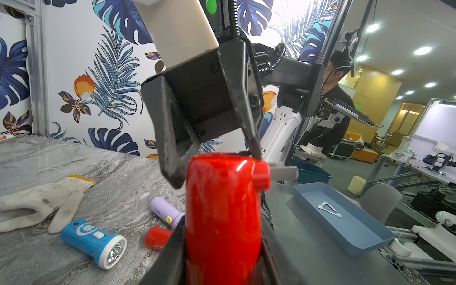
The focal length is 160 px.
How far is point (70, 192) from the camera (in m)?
0.38
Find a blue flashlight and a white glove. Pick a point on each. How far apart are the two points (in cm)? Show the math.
Blue flashlight: pixel (103, 245), depth ≈ 27.3 cm
White glove: pixel (48, 197), depth ≈ 34.2 cm
Difference across the image ≈ 18.0 cm
Depth difference = 34.2 - 27.3 = 6.9 cm
Straight-line distance = √(difference across the image² + depth difference²) = √(18.0² + 6.9²) = 19.3 cm
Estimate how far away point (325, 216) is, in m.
0.57
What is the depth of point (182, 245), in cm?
7.3
